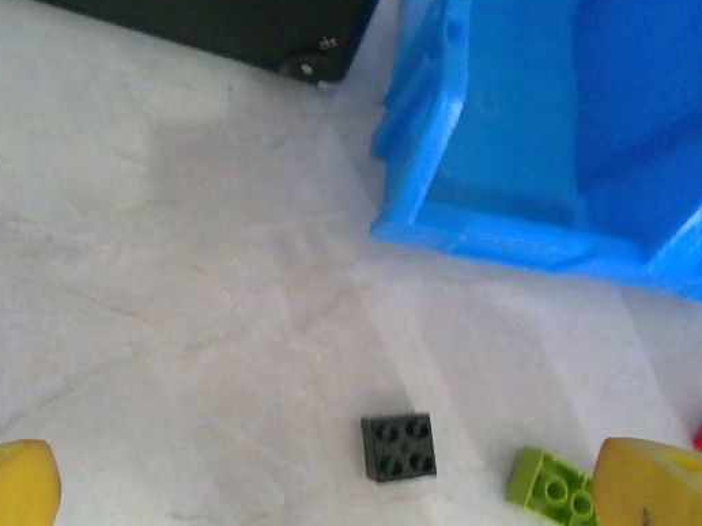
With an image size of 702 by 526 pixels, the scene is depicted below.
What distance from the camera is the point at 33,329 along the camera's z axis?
0.252 m

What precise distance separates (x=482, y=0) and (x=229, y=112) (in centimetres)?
19.6

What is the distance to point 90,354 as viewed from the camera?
0.840ft

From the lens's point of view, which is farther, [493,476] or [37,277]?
[493,476]

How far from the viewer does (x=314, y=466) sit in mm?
271

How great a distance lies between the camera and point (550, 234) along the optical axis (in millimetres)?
276

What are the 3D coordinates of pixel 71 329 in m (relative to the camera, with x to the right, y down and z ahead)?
(-0.139, 0.033, 0.256)

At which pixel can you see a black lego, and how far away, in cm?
(399, 446), 26.8 cm

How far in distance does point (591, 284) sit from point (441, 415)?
131 millimetres

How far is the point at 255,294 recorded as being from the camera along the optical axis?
28.5cm

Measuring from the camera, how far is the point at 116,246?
0.272 meters

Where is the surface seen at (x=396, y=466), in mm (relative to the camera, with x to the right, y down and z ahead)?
(22, 102, 266)

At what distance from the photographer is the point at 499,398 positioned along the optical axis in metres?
0.307

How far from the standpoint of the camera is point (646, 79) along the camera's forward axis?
30.9cm

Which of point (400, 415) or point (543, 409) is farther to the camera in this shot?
point (543, 409)

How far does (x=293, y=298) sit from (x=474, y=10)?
0.236 meters

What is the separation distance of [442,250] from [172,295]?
0.472 feet
